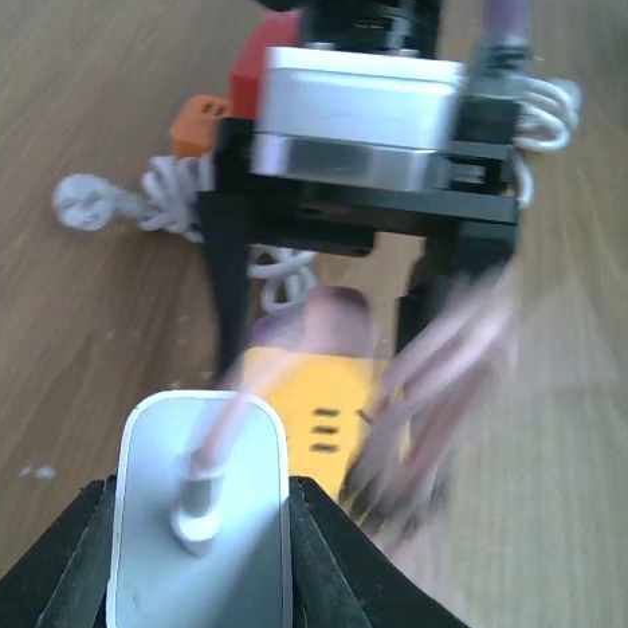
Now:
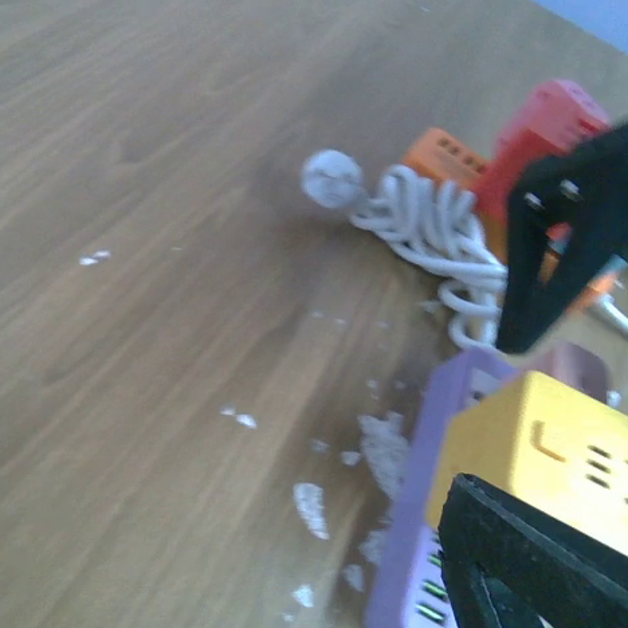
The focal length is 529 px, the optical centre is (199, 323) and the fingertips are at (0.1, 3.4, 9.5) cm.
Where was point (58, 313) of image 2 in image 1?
out of view
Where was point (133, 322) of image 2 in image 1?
out of view
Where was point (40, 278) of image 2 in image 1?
out of view
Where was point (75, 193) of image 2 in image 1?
out of view
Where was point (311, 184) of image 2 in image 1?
[68, 214]
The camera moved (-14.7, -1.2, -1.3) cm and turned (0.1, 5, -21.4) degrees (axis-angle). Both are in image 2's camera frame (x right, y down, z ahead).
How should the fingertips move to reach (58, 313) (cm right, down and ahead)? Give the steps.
Same point in image 1: out of view, so can't triangulate
Depth by eye ~ 27.7 cm
Right of the camera = (x - centre x) * depth / focal length = (58 - 199) * 27.7 / 529 = -7.4 cm
Down from the camera = (y - centre y) * depth / focal length = (313 - 323) * 27.7 / 529 = -0.5 cm
Offset = (right, down, depth) - fingertips = (-7.4, -0.5, 27.7) - (0.1, 3.4, 9.5) = (-7.5, -3.9, 18.2) cm
Would the fingertips close on that exact spot? no
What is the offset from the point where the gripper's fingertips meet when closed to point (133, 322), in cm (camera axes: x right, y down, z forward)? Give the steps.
Same point in image 1: out of view, so can't triangulate
Depth by eye ~ 28.4 cm
Right of the camera = (x - centre x) * depth / focal length = (133 - 199) * 28.4 / 529 = -3.5 cm
Down from the camera = (y - centre y) * depth / focal length = (322 - 323) * 28.4 / 529 = -0.1 cm
Offset = (right, down, depth) - fingertips = (-3.5, -0.1, 28.4) - (0.1, 3.4, 9.5) = (-3.6, -3.5, 18.9) cm
Would the fingertips close on that exact spot? no
